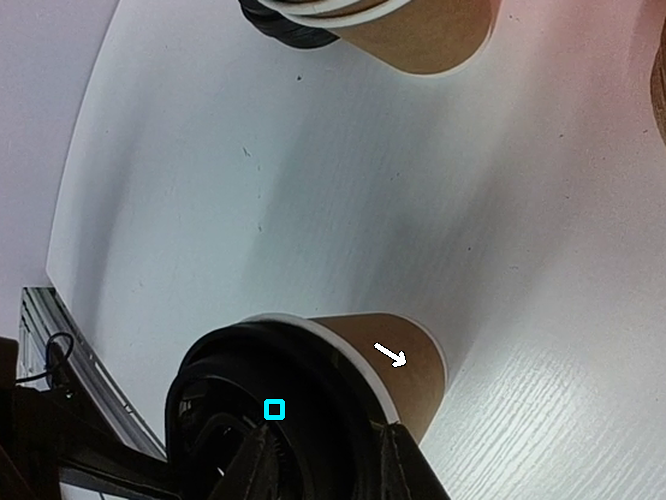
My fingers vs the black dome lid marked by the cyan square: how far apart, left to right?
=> It's 15 mm to the left.
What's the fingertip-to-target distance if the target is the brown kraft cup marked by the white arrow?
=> Something like 71 mm.
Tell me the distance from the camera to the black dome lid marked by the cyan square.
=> 111 mm from the camera.
